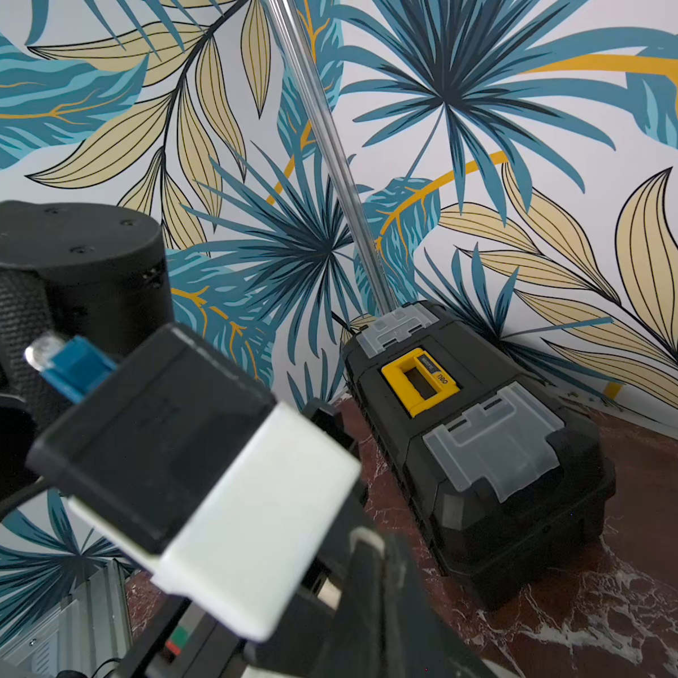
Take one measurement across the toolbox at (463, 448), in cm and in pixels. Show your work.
True span ≈ 20.3 cm
Edge pixels: (398, 482), (559, 399)
Span in pixels = √((559 - 398)² + (482 - 399)²) = 181 px
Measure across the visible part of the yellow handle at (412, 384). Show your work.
True span ≈ 7.1 cm
Edge pixels: (396, 394), (440, 367)
Span in pixels = √((440 - 396)² + (394 - 367)²) = 52 px
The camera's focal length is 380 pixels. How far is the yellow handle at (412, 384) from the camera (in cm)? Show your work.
Depth = focal length · true span / span in pixels = 380 · 7.1 / 52 = 51.9 cm
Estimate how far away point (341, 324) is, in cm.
91.3
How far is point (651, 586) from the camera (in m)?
0.414
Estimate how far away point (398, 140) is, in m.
0.669
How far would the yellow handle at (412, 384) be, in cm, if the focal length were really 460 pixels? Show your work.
Depth = focal length · true span / span in pixels = 460 · 7.1 / 52 = 62.8 cm
